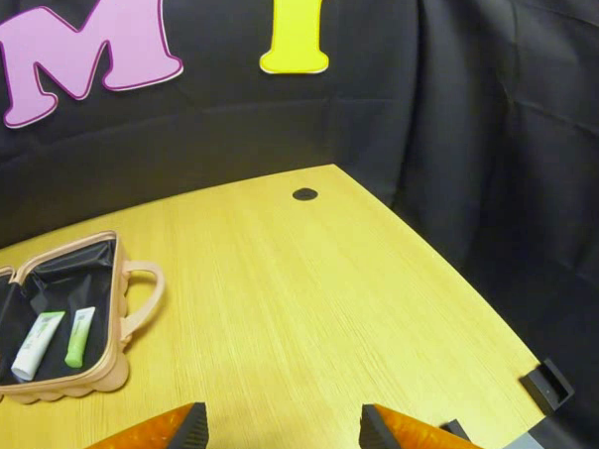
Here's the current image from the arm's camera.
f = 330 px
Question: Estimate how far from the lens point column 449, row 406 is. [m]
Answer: Around 0.284 m.

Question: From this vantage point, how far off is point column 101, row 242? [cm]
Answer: Around 49.9 cm.

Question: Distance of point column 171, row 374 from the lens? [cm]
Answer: Around 33.8 cm.

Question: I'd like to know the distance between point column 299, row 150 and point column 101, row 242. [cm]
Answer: Around 51.5 cm.

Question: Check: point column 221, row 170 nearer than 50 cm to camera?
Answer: No.

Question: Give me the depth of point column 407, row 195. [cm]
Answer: Around 97.6 cm.

